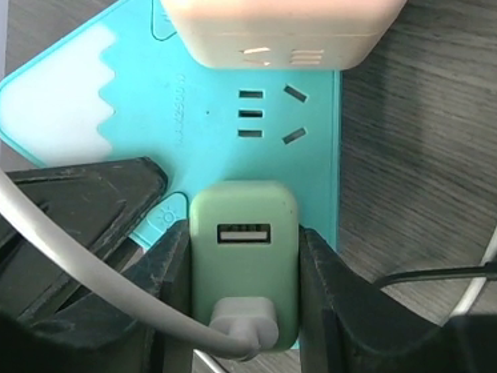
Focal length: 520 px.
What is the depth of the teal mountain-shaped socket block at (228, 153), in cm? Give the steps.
Real span: about 10.8 cm
Endpoints: (34, 59), (338, 206)
Span in the image = sqrt((338 - 34)^2 + (206 - 59)^2) = 338 px
Depth = focal length * real span / span in the image = 520 * 10.8 / 338 = 16.6 cm
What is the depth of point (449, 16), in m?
0.167
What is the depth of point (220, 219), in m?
0.121
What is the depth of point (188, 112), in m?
0.163
